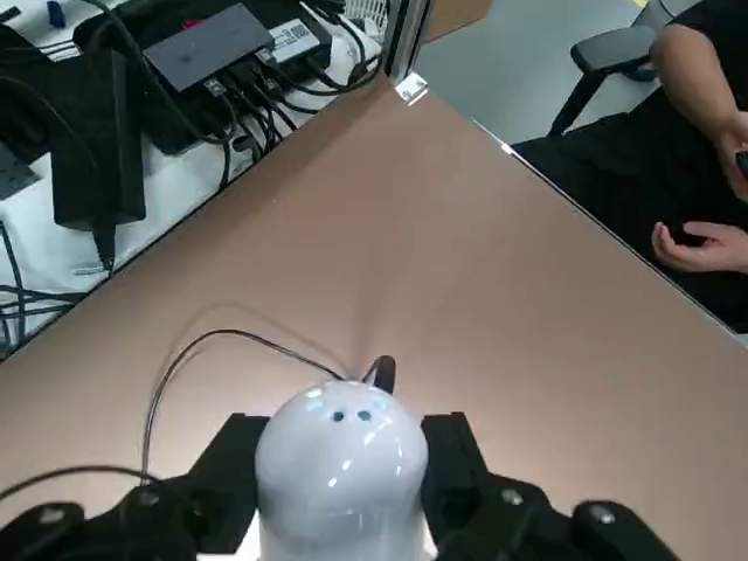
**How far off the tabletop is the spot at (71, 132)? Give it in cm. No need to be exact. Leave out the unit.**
6

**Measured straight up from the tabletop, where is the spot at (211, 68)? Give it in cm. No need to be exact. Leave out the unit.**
6

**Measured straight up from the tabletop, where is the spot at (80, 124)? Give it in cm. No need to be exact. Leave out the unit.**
6

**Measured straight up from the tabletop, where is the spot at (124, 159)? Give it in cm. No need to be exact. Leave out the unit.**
6

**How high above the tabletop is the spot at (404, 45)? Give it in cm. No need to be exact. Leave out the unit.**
7

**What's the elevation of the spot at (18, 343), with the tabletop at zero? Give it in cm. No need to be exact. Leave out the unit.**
0

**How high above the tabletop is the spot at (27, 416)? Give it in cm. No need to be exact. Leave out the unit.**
0

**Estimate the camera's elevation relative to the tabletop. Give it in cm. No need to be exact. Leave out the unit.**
49

